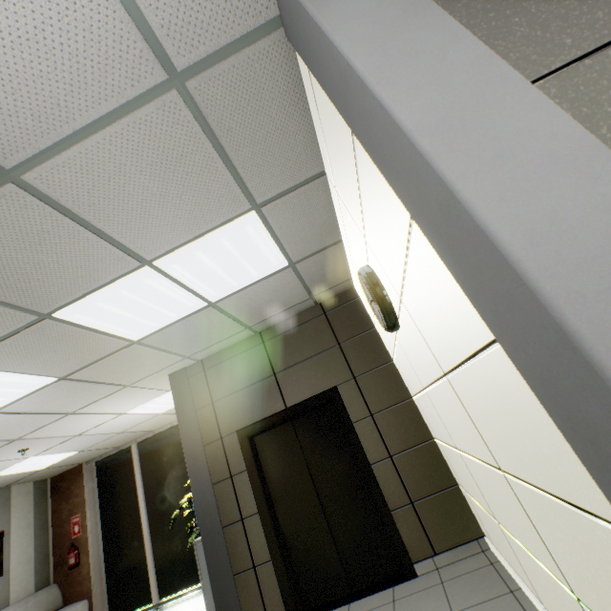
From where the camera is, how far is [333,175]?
2.11m

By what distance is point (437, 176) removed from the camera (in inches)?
28.9

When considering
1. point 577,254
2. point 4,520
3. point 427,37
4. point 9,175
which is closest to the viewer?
point 577,254

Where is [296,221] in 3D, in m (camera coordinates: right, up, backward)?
(-0.08, 0.75, -2.72)

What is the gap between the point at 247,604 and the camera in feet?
11.5

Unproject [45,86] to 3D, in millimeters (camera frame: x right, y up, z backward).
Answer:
(-1133, 954, -1330)

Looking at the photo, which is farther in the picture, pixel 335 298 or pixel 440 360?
pixel 335 298

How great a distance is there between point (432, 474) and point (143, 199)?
3914 millimetres

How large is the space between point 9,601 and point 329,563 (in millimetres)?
7151

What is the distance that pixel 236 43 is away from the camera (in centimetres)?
146

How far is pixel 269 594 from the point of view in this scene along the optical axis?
3.48 m

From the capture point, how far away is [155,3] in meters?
1.24

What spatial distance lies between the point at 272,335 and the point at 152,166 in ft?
9.90

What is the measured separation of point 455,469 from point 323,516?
1.72 m

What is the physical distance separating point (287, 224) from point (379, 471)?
9.87 ft

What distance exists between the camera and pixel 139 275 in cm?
257

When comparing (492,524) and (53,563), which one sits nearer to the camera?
(492,524)

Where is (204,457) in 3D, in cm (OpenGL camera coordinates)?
(-136, -206, -414)

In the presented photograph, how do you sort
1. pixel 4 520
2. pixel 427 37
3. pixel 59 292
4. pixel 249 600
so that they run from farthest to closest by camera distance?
pixel 4 520 → pixel 249 600 → pixel 59 292 → pixel 427 37

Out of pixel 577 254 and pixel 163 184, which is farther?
pixel 163 184

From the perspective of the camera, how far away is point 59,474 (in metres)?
7.61

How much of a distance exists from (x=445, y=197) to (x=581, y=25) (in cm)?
59

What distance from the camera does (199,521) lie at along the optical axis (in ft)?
12.8
